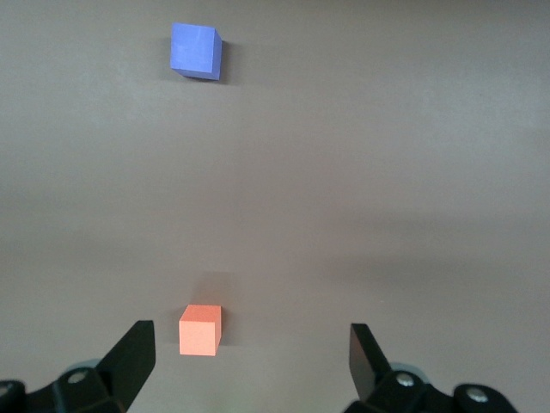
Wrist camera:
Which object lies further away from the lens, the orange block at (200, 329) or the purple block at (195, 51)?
The orange block.
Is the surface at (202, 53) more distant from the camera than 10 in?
Yes.
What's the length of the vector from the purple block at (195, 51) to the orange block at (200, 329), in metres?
Approximately 0.431 m.
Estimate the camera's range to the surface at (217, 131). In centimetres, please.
Approximately 53.8 cm.
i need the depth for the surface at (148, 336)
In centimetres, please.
Approximately 14.6 cm.
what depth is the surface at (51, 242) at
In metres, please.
Approximately 0.576 m.
